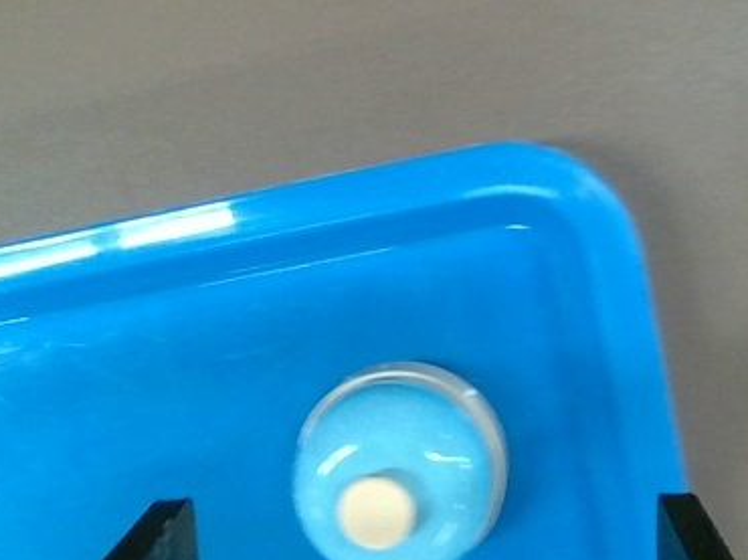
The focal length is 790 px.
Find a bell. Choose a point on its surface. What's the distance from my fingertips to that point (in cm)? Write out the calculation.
Where the fingertips would meet: pixel (426, 510), depth ≈ 16.4 cm
Bell: pixel (401, 474), depth ≈ 21.7 cm
Forward = object depth − fingertip depth = 21.7 − 16.4 = 5.3 cm
Right of the fingertips ≈ -1.0 cm
Down from the fingertips ≈ 0.9 cm
Total distance = √(forward² + right² + down²) = √(5.3² + (-1.0)² + 0.9²) = 5.5 cm
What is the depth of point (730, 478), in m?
0.244
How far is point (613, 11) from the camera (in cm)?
24.2
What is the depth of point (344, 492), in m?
0.213
